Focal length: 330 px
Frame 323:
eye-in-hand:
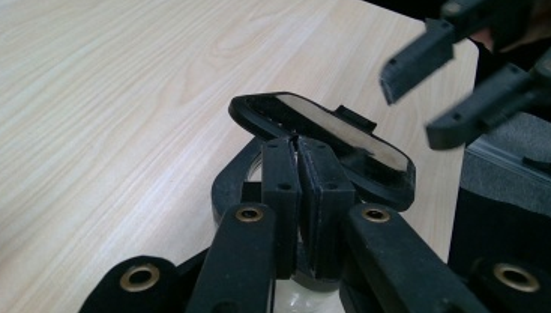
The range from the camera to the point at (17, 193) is 0.22 metres.
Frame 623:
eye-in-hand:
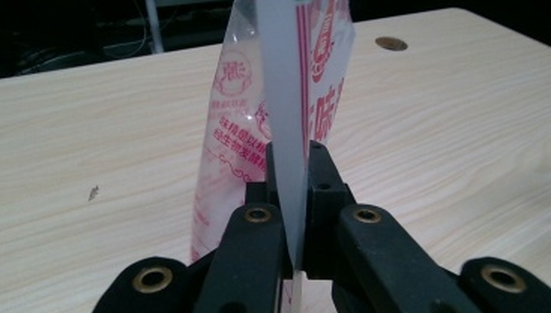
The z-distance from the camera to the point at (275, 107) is 0.07 metres.
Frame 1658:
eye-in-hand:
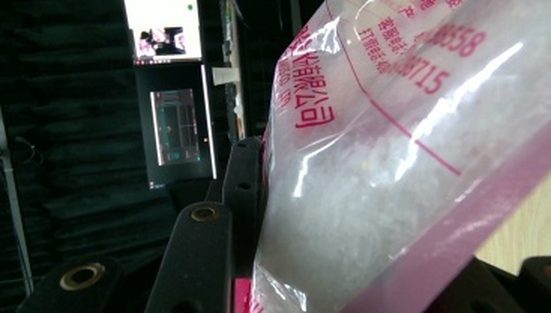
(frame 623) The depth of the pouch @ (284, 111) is 0.07 metres.
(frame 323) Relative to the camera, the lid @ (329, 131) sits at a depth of 0.14 metres.
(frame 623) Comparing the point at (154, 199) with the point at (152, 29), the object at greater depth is the point at (152, 29).
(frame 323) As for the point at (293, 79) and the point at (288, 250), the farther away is the point at (293, 79).
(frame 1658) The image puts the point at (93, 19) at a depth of 1.97 metres.
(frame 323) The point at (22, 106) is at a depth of 0.26 metres.
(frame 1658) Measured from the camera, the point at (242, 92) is 1.29 metres away.
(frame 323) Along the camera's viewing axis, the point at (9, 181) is 0.22 metres out.
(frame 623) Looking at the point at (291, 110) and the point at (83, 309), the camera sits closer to the point at (291, 110).
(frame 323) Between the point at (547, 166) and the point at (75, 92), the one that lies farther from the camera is the point at (547, 166).
